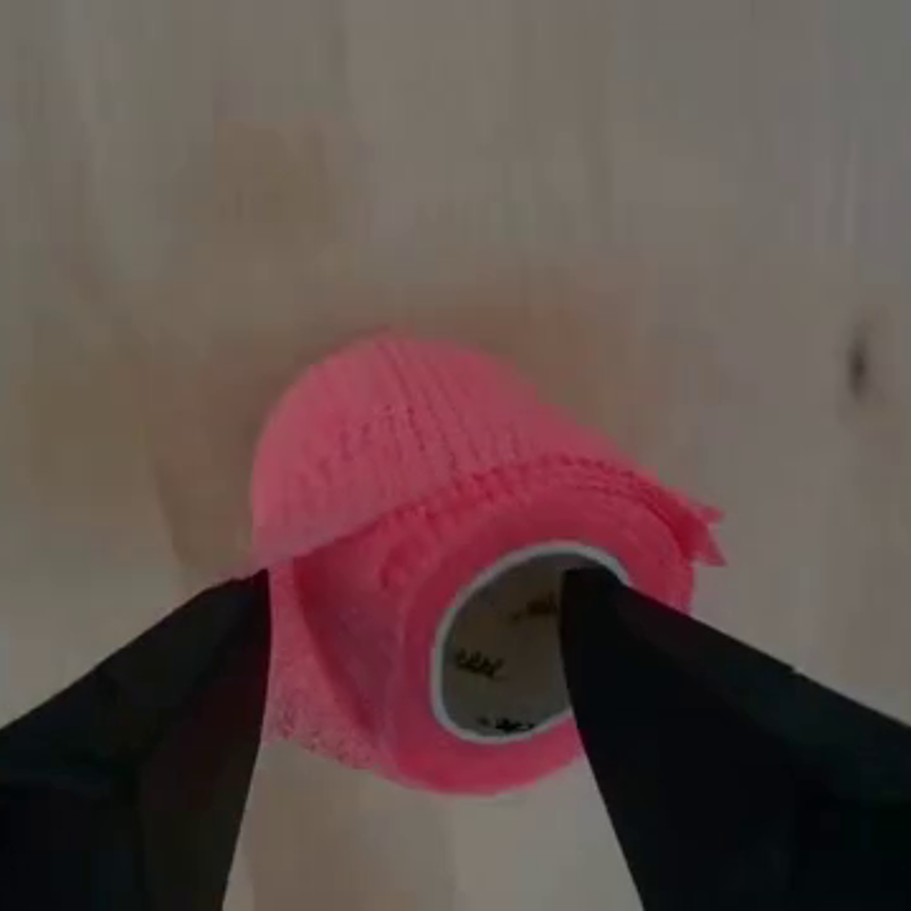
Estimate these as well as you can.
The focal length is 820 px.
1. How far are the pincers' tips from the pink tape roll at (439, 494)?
About 17 millimeters from the pink tape roll at (439, 494).
